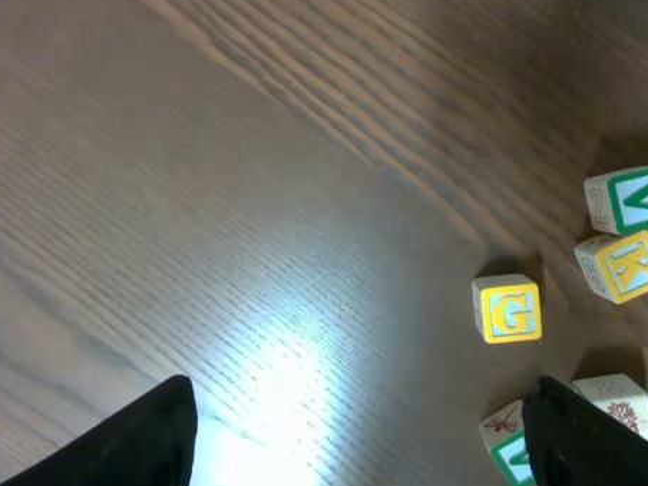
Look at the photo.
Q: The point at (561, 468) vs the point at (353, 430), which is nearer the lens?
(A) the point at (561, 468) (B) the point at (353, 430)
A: A
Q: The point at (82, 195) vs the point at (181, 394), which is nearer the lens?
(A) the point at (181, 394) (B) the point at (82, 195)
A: A
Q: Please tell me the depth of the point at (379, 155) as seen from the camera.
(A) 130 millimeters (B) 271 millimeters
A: B
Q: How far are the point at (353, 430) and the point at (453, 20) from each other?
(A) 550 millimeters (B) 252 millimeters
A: B
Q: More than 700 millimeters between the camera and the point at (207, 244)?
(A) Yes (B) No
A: B
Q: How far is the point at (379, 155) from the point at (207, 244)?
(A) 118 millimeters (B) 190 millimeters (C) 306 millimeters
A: A
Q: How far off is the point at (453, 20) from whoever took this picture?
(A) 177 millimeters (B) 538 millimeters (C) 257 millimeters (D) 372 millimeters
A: C
